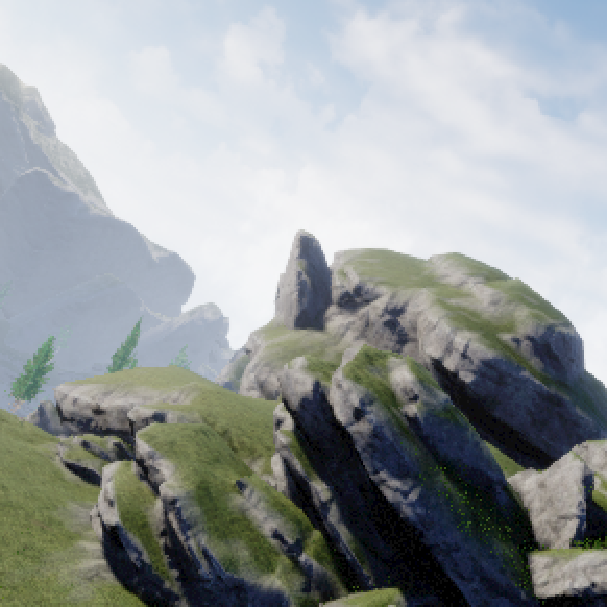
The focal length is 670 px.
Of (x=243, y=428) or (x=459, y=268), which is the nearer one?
(x=243, y=428)

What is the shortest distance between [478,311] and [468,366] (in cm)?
933

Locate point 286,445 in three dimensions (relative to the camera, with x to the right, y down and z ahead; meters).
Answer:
(-0.96, 7.75, 41.46)

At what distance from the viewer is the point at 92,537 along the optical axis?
3869 cm

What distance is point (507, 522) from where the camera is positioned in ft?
121

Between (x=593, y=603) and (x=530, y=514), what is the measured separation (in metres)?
7.87

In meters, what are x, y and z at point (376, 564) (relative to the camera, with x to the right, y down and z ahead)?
(3.67, 12.52, 37.15)

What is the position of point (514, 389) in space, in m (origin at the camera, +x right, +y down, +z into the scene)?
(17.57, 6.55, 58.50)

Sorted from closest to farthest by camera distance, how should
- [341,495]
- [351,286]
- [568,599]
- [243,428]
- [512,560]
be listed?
[568,599] < [512,560] < [341,495] < [243,428] < [351,286]

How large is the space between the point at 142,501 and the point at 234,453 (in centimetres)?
731

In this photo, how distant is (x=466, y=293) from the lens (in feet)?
235

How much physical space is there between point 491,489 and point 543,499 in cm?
317

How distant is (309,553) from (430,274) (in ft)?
151

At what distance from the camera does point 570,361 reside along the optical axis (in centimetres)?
6541

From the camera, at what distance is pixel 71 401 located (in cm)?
5889

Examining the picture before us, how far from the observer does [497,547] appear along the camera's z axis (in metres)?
34.6

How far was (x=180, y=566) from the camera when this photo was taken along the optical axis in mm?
35812

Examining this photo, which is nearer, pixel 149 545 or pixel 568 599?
pixel 568 599

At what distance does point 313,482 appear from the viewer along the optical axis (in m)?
39.6

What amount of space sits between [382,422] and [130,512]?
44.9 feet

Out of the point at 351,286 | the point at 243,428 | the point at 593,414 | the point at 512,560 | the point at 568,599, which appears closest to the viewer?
the point at 568,599

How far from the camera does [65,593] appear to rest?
33.3 metres

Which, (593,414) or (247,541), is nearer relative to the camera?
(247,541)
